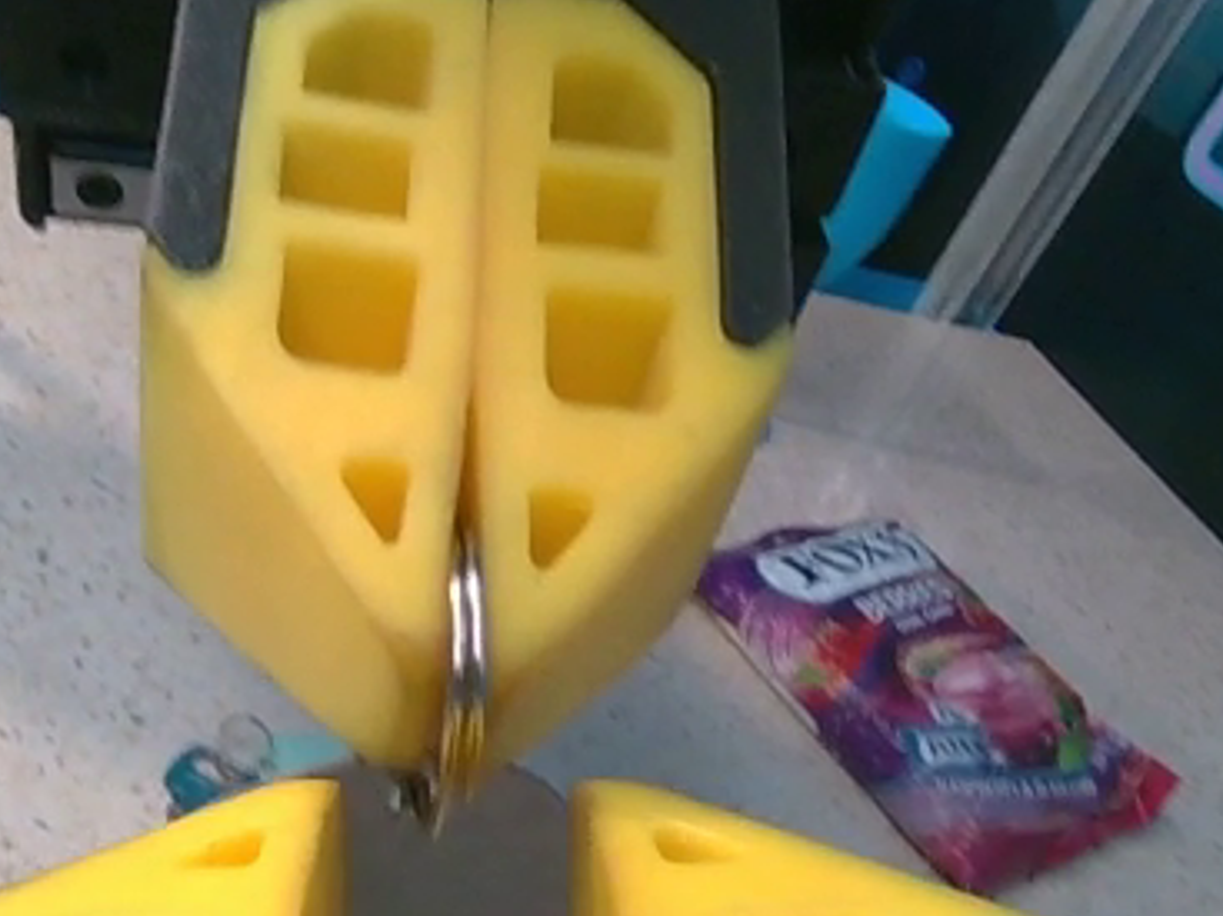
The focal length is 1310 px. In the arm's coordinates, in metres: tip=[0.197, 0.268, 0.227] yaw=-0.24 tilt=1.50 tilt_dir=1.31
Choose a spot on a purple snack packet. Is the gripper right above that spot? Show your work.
Purple snack packet: at (984, 757)
Going straight down, the gripper lands at: (457, 847)
Gap right in the picture ≈ 0.256 m
Gap up in the picture ≈ 0.247 m
Picture right, in the arm's axes = (cos(yaw), sin(yaw)) = (cos(-0.24), sin(-0.24)) = (0.971, -0.238)
Picture up, in the arm's axes = (-sin(yaw), cos(yaw)) = (0.238, 0.971)
Move = gap right · picture right + gap up · picture up = 0.256 · (0.971, -0.238) + 0.247 · (0.238, 0.971) = (0.307, 0.179) m
Goal = tip + move = (0.197, 0.268) + (0.307, 0.179) = (0.504, 0.447) m
Length of the move = √(0.307² + 0.179²) = 0.355 m
Lined up (within 0.02 m)? 0.355 ≥ 0.02, so no
